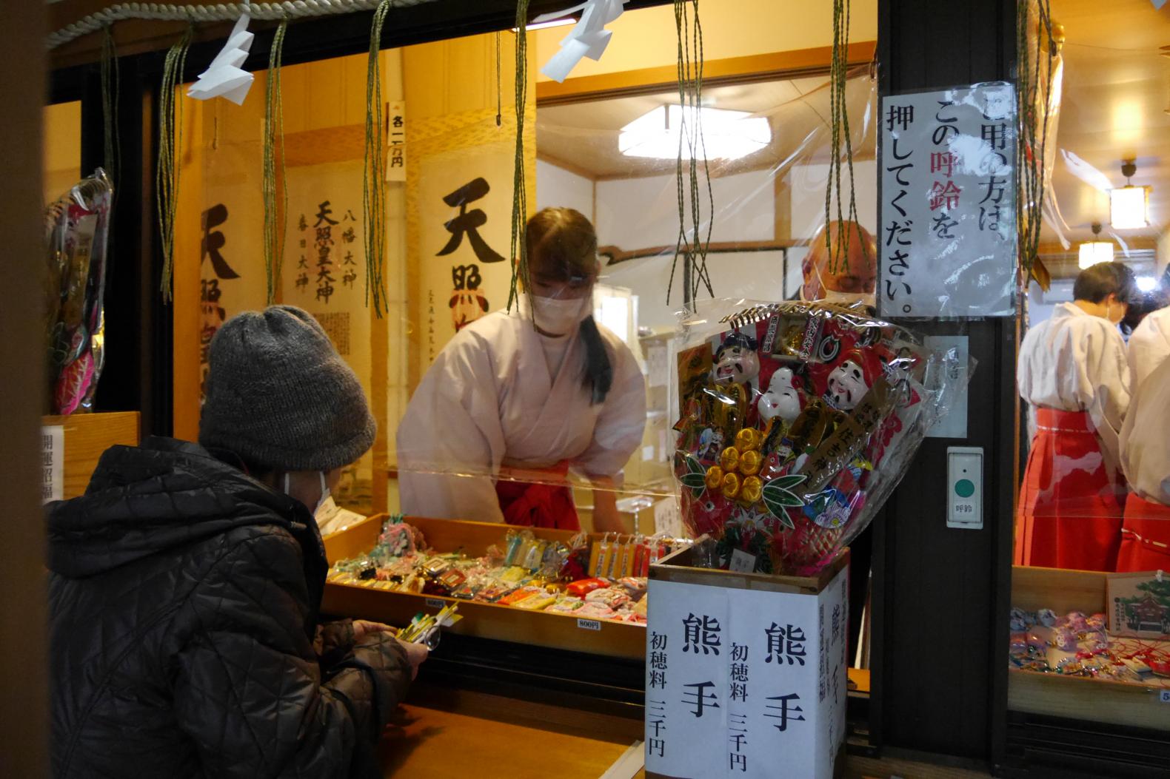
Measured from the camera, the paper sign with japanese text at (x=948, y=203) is 1797 mm away.
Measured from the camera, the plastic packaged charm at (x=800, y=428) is 1622 mm away.
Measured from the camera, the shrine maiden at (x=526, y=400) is 2592 mm away.
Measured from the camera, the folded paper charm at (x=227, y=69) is 2100 mm away.
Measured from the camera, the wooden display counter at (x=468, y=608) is 2174 mm away.
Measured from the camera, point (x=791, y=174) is 2326 mm away.
